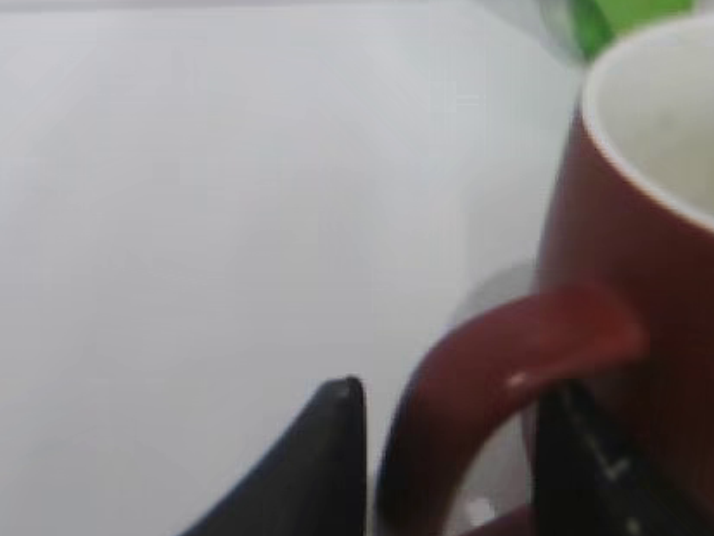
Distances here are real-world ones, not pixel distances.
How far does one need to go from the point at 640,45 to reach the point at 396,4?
0.253m

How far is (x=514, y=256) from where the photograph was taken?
0.231 meters

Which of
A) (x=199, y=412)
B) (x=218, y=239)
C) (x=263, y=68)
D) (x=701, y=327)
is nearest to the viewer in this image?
(x=701, y=327)

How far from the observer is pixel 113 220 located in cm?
25.6

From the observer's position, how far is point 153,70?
13.30 inches

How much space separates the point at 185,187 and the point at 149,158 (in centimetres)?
2.4

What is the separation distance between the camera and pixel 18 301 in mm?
229

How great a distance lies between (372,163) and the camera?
0.275 meters

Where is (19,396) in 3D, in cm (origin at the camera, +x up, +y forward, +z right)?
(-2.8, 20.1, -7.5)

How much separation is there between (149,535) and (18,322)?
0.078m

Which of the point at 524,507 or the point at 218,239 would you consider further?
the point at 218,239

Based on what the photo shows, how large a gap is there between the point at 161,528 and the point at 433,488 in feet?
0.248

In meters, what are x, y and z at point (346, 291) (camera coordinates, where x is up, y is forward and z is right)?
(-0.006, 0.223, -0.003)

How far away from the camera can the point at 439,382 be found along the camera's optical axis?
11.4 cm

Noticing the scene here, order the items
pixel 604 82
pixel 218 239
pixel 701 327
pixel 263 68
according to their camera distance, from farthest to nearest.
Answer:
pixel 263 68, pixel 218 239, pixel 604 82, pixel 701 327

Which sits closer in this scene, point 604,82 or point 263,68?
point 604,82

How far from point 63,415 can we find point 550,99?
19.5 centimetres

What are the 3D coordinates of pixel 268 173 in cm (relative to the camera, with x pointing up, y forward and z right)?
(3.0, 27.2, -2.8)

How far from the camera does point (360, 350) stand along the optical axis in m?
0.205

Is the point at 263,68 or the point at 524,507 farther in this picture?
the point at 263,68

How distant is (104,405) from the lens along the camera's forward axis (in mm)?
197

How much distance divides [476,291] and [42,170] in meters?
0.150

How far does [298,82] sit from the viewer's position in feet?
1.061
